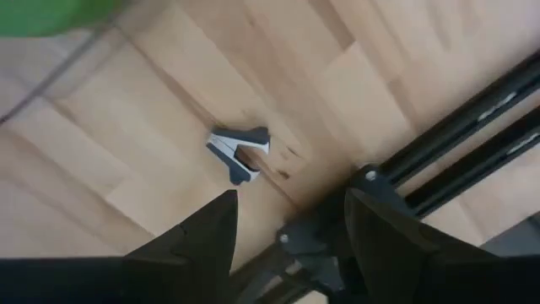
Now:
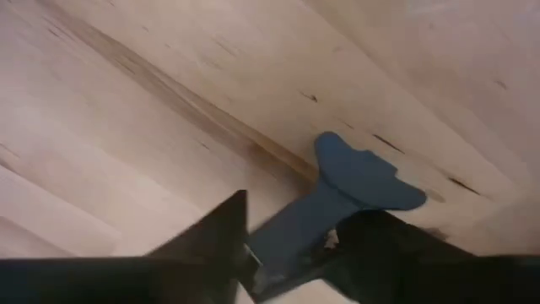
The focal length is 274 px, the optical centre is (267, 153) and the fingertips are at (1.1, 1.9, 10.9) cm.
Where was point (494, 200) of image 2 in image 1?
[304, 160]
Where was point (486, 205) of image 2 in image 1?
[302, 162]
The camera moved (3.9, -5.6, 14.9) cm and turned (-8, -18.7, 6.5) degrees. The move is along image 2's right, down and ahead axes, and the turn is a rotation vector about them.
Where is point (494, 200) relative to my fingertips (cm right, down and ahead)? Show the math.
In image 1: (304, 160)
Lens distortion: small
Corrected for the turn = (304, 160) rotated by (8, 18.7, -6.5) degrees = (402, 110)
Parallax in x = 402 − 494 = -92 px
Pixels from centre = 402 − 267 = 135 px
Depth = (focal length × move right − pixels from centre × move ahead) / parallax = (274 × 3.9 − 135 × 14.9) / (-92) = (1068.6 − 2011.5) / (-92) = -942.9 / (-92) = 10.2 cm
Right of the camera = (x − centre x) × depth / focal length = (494 − 267) × 10.2 / 274 = 8.5 cm
Down from the camera = (y − centre y) × depth / focal length = (200 − 153) × 10.2 / 274 = 1.7 cm
Offset = (right, down, depth) − fingertips = (8.5, 1.7, 10.2) − (1.1, 1.9, 10.9) = (7.4, -0.2, -0.7) cm
Is that point where the fingertips would close? no
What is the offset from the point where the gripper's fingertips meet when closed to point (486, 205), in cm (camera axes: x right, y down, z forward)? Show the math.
In image 1: (302, 162)
Lens distortion: small
Corrected for the turn = (302, 162) rotated by (8, 18.7, -6.5) degrees = (400, 112)
Parallax in y = 112 − 205 = -93 px
Pixels from centre = 112 − 153 = -41 px
Depth = (focal length × move down − pixels from centre × move ahead) / parallax = (274 × (-5.6) − (-41) × 14.9) / (-93) = (-1534.4 − (-610.9)) / (-93) = -923.5 / (-93) = 9.9 cm
Right of the camera = (x − centre x) × depth / focal length = (486 − 267) × 9.9 / 274 = 7.9 cm
Down from the camera = (y − centre y) × depth / focal length = (205 − 153) × 9.9 / 274 = 1.9 cm
Offset = (right, down, depth) − fingertips = (7.9, 1.9, 9.9) − (1.1, 1.9, 10.9) = (6.8, 0.0, -1.0) cm
Is that point where the fingertips would close? no
